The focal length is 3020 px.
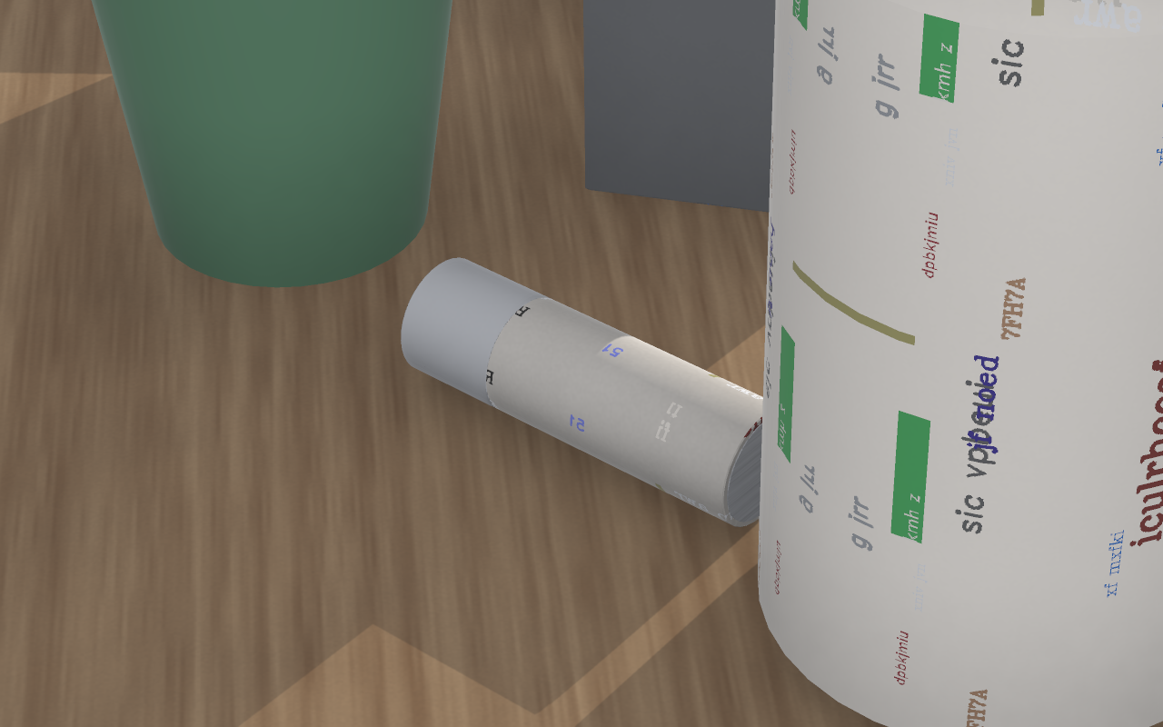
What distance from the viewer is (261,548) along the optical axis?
1.612 feet

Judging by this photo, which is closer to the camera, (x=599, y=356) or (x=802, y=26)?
(x=802, y=26)

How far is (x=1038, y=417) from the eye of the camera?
0.406 meters

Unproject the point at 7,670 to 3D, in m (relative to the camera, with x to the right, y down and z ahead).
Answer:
(-0.089, 0.047, 0.468)

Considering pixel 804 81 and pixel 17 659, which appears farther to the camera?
pixel 17 659

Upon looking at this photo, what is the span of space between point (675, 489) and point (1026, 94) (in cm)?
13.2

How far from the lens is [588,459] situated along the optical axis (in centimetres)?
50.9

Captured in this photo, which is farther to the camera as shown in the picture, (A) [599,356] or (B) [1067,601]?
(A) [599,356]

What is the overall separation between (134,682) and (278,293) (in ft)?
0.347

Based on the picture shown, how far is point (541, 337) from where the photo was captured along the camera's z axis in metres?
0.504

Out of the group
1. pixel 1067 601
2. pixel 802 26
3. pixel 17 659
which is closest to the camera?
pixel 802 26

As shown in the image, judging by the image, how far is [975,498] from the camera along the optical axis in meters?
0.416

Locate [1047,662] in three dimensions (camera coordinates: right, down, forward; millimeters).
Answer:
(67, 43, 432)

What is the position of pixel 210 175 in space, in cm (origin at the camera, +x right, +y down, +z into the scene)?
(-6.6, -3.3, 53.5)

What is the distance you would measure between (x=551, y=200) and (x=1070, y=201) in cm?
20.1

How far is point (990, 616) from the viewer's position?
42.8 centimetres

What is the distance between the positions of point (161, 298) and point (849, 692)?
16.5 centimetres

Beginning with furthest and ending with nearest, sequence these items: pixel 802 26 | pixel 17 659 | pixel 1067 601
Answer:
pixel 17 659, pixel 1067 601, pixel 802 26

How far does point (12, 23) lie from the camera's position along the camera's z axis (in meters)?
0.631

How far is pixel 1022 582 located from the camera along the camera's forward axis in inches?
16.66

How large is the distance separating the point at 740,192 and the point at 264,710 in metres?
0.158

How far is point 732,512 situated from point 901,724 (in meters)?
0.056

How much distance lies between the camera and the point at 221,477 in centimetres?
50.6
